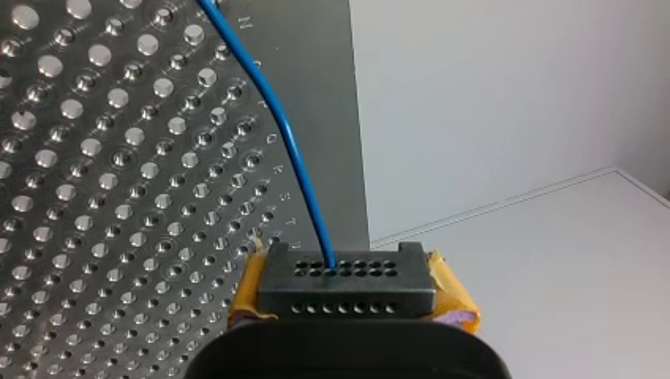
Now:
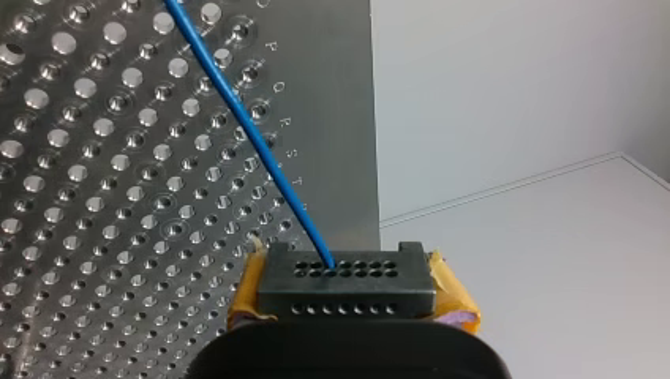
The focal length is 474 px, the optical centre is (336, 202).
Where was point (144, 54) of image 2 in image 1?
[129, 75]
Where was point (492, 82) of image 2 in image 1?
[485, 95]
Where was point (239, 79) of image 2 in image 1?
[224, 98]
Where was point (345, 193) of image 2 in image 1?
[333, 207]
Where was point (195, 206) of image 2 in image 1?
[183, 222]
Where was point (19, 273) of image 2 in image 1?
[9, 293]
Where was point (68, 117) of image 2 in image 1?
[56, 138]
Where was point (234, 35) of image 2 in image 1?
[217, 55]
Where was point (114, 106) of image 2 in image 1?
[101, 126]
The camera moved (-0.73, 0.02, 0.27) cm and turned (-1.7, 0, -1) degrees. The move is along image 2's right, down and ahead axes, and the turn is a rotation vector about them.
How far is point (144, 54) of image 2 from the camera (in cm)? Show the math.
In image 1: (129, 75)
Lens distortion: small
Corrected for the turn = (129, 75) rotated by (1.7, 0, 1) degrees = (130, 56)
Shift in x = 130 - 144 = -14 px
Pixels from centre = 130 - 336 = -206 px
Depth = (focal length * move right - pixels from centre * move ahead) / shift = (474 * (-0.73) - (-206) * 0.27) / (-14) = (-346.02 - (-55.62)) / (-14) = -290.4 / (-14) = 20.7 cm
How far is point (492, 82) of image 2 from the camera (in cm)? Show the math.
In image 1: (485, 95)
Lens distortion: small
Corrected for the turn = (485, 95) rotated by (1.7, 0, 1) degrees = (488, 83)
Shift in x = 488 - 492 = -4 px, too small to triangulate
Depth by eye ≈ 112.9 cm
